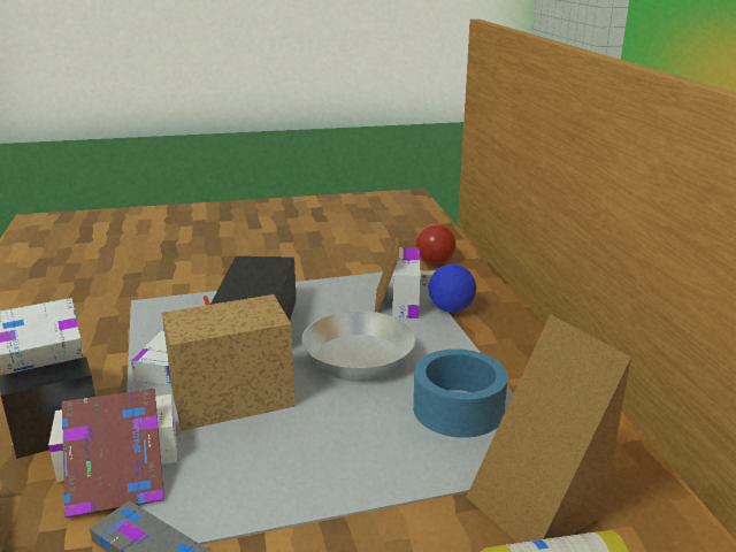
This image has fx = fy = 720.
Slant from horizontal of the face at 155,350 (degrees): 0
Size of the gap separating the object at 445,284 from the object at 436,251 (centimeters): 10.5
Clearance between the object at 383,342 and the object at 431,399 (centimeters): 3.4
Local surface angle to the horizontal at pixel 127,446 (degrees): 39
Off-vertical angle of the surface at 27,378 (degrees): 90
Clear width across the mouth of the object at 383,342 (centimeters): 13.6
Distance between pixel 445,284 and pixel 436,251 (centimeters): 16.5
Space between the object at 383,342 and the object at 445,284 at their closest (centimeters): 8.1
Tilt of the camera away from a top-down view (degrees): 65
